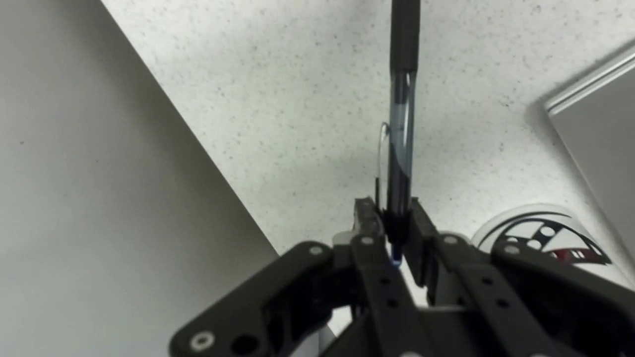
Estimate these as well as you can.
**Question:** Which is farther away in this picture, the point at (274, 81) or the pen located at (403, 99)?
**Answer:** point at (274, 81)

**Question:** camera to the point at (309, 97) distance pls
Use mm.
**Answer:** 215

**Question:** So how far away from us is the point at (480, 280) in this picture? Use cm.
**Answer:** 9.8

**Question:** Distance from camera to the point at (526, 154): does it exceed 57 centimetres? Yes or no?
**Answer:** No.

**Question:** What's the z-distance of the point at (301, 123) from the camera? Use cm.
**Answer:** 22.6

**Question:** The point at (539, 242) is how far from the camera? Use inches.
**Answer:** 9.1

